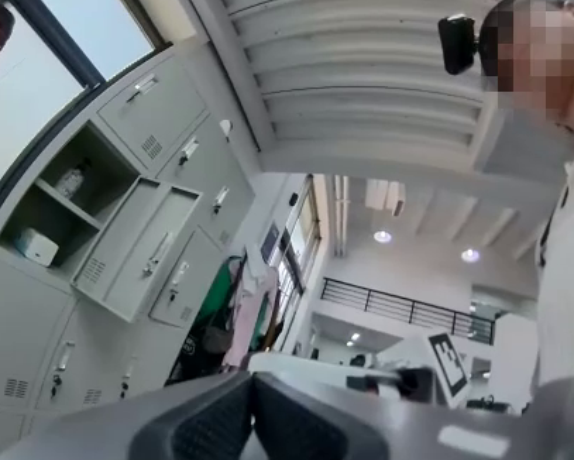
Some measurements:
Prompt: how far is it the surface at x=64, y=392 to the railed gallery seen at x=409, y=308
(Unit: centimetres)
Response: about 518.5 cm

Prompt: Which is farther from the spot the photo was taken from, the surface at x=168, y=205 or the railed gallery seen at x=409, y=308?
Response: the railed gallery seen at x=409, y=308

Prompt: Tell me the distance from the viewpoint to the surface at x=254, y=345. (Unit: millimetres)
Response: about 1655 mm

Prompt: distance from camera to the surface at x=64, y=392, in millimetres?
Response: about 315 mm

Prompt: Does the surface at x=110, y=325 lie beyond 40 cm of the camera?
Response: yep

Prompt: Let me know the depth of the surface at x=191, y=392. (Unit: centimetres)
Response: about 6.4 cm

